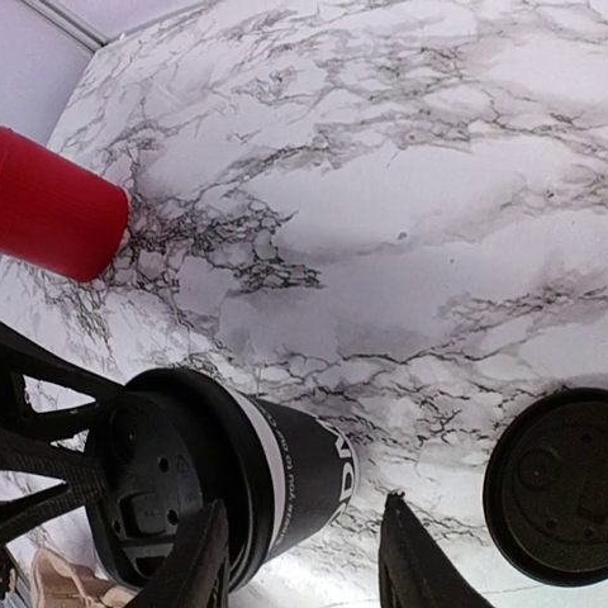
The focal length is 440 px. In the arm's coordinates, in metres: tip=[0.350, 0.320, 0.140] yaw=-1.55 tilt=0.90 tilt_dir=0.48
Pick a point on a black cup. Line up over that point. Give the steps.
Black cup: pixel (180, 442)
Spot straight below the gripper: (429, 474)
Error right in the picture ≈ -0.044 m
Error up in the picture ≈ 0.019 m
Picture right, in the arm's axes = (cos(yaw), sin(yaw)) = (cos(-1.55), sin(-1.55)) = (0.021, -1.000)
Picture up, in the arm's axes = (-sin(yaw), cos(yaw)) = (1.000, 0.021)
Move = error right × picture right + error up × picture up = -0.044 × (0.021, -1.000) + 0.019 × (1.000, 0.021) = (0.018, 0.044) m
New position = tip + move = (0.350, 0.320) + (0.018, 0.044) = (0.368, 0.364) m
Distance to move = √(0.018² + 0.044²) = 0.048 m
Lined up already (within 0.02 m)? 0.048 ≥ 0.02, so no
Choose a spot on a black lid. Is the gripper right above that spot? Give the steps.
Black lid: pixel (578, 481)
Spot straight below the gripper: (429, 474)
Error right in the picture ≈ 0.071 m
Error up in the picture ≈ -0.006 m
Picture right, in the arm's axes = (cos(yaw), sin(yaw)) = (cos(-1.55), sin(-1.55)) = (0.021, -1.000)
Picture up, in the arm's axes = (-sin(yaw), cos(yaw)) = (1.000, 0.021)
Move = error right × picture right + error up × picture up = 0.071 × (0.021, -1.000) + (-0.006) × (1.000, 0.021) = (-0.005, -0.071) m
New position = tip + move = (0.350, 0.320) + (-0.005, -0.071) = (0.345, 0.249) m
Distance to move = √((-0.005)² + (-0.071)²) = 0.071 m
Lined up (within 0.02 m)? 0.071 ≥ 0.02, so no
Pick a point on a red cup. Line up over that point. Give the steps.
Red cup: pixel (37, 209)
Spot straight below the gripper: (429, 474)
Error right in the picture ≈ -0.266 m
Error up in the picture ≈ 0.193 m
Picture right, in the arm's axes = (cos(yaw), sin(yaw)) = (cos(-1.55), sin(-1.55)) = (0.021, -1.000)
Picture up, in the arm's axes = (-sin(yaw), cos(yaw)) = (1.000, 0.021)
Move = error right × picture right + error up × picture up = -0.266 × (0.021, -1.000) + 0.193 × (1.000, 0.021) = (0.187, 0.270) m
New position = tip + move = (0.350, 0.320) + (0.187, 0.270) = (0.537, 0.590) m
Distance to move = √(0.187² + 0.270²) = 0.328 m
Lined up already (within 0.02 m)? 0.328 ≥ 0.02, so no
